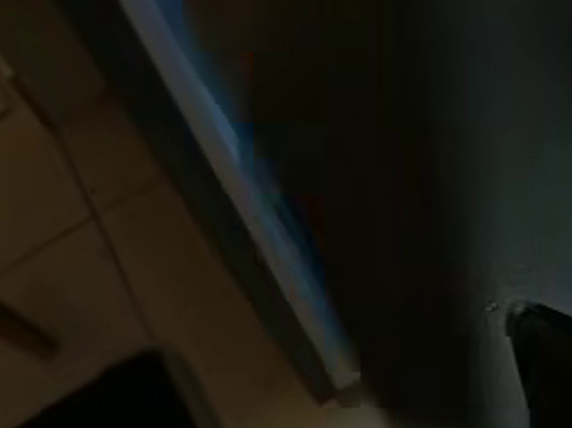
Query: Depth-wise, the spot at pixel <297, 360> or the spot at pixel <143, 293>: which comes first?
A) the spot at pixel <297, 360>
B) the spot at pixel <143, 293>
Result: A
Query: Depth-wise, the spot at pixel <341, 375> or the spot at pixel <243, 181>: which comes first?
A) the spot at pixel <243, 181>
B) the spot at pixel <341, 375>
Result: A
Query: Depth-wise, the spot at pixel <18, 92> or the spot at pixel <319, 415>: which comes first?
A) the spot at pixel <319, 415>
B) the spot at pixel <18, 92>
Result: A
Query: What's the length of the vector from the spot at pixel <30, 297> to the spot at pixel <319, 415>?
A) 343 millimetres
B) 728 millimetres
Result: A
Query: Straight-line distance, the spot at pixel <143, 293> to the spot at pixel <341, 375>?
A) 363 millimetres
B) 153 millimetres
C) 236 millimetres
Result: C
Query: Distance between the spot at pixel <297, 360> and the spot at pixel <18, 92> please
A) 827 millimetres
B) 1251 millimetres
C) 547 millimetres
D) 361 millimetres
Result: C
